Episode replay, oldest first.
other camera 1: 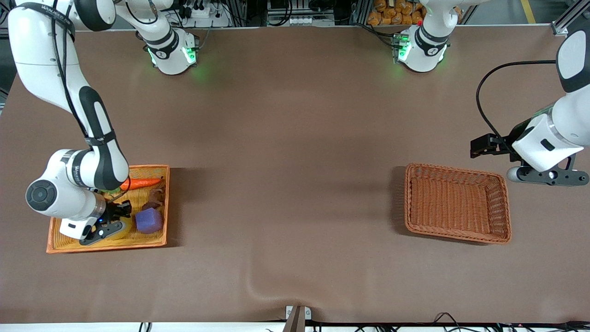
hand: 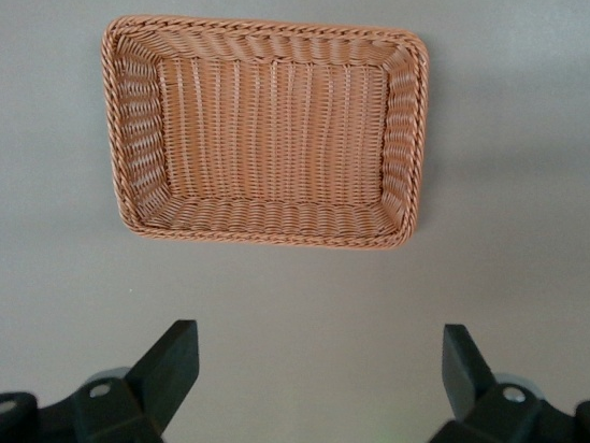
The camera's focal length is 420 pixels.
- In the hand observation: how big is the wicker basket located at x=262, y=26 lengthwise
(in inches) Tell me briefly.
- Somewhere around 13.7 inches.
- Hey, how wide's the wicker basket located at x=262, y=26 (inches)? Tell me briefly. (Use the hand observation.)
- I'd say 9.6 inches.
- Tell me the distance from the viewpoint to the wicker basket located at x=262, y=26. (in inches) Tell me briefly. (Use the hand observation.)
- That's 17.0 inches.
